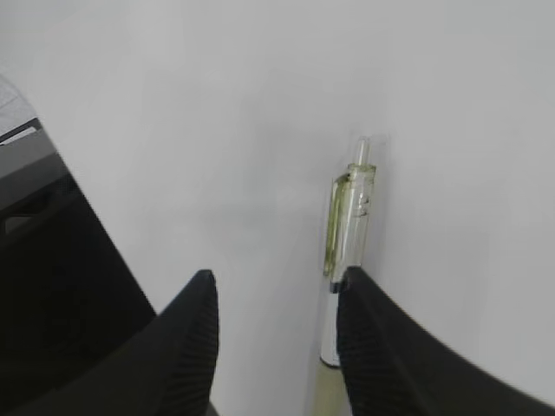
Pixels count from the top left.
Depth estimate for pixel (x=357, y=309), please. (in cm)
~9.6 cm.
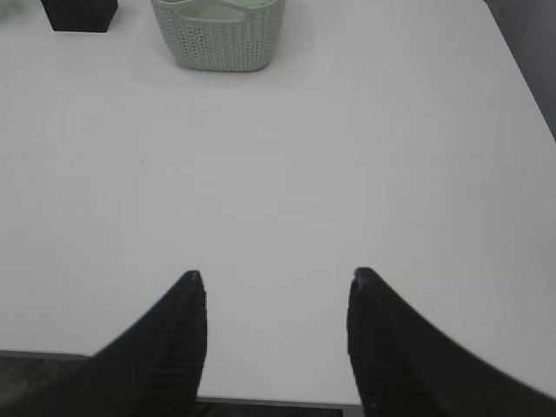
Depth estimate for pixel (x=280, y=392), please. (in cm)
~31.0 cm.
